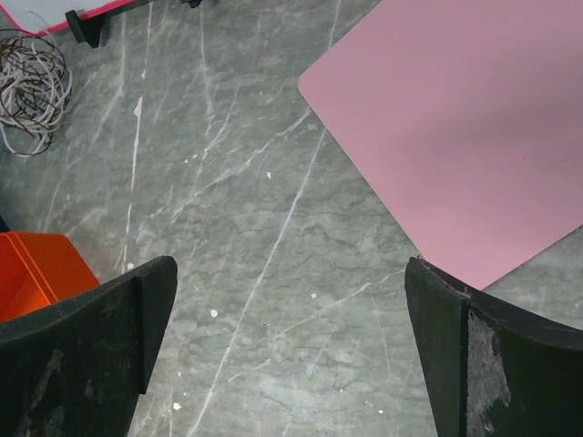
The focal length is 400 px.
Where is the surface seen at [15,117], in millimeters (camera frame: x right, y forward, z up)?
(-340, 494, 124)

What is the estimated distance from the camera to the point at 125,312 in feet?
0.362

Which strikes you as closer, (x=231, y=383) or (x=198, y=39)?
(x=231, y=383)

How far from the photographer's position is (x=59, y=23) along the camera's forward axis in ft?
1.466

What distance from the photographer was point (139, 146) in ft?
1.351

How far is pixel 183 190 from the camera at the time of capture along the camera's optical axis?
38.1 cm

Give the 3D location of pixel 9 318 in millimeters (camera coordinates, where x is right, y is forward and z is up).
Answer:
(-334, 476, -118)

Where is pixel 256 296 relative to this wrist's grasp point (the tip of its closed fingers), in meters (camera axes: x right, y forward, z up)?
(-0.029, 0.186, -0.048)

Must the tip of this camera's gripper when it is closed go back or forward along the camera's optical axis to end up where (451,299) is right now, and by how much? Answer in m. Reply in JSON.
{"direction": "back", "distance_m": 0.050}

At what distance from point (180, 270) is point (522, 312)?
32.8cm

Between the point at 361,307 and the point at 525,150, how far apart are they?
15.6 centimetres

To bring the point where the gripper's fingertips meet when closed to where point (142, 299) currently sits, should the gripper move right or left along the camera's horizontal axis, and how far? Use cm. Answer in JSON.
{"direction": "left", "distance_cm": 4.5}

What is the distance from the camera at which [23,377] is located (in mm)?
71

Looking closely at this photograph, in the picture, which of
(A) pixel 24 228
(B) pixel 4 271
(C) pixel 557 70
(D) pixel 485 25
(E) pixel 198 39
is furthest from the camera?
(A) pixel 24 228

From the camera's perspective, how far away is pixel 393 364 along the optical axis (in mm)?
280

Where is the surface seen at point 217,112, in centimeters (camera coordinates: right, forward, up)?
(-6.9, 37.1, 9.9)

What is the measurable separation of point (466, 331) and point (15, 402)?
91 millimetres

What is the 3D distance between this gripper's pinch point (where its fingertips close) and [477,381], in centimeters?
7.8

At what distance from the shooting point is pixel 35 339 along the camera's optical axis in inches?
3.02

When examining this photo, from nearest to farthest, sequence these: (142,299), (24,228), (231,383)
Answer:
(142,299)
(231,383)
(24,228)

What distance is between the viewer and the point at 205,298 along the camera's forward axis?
1.176 ft

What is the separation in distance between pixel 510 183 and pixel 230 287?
234 millimetres

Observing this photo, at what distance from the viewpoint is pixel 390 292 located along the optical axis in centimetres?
28.5

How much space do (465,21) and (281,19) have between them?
156mm

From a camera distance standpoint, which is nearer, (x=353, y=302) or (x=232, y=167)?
(x=353, y=302)

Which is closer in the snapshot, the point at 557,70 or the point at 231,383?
the point at 557,70

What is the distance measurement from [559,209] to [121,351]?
0.256 meters
